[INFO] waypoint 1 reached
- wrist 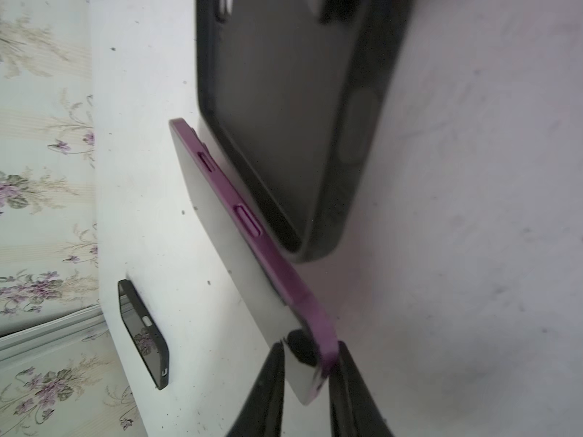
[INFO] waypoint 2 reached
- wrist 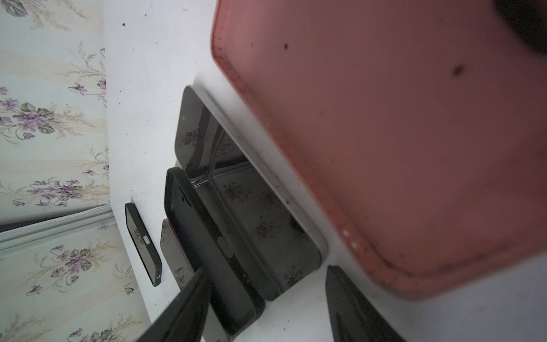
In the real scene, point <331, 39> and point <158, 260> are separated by 38 centimeters, point to point.
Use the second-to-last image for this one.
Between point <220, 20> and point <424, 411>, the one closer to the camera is point <424, 411>.
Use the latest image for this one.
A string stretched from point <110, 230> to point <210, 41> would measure 74 centimeters.
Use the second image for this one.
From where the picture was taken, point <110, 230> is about 62 centimeters away.
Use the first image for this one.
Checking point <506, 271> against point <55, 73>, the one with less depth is point <506, 271>.
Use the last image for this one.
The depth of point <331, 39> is 7 centimeters.
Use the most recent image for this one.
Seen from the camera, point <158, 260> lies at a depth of 32 centimeters.
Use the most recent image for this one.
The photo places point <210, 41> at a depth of 12 centimeters.
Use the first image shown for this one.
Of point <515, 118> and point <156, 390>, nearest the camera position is point <515, 118>.
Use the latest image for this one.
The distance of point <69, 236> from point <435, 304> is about 83 centimeters.
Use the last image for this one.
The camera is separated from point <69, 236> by 56 centimeters.
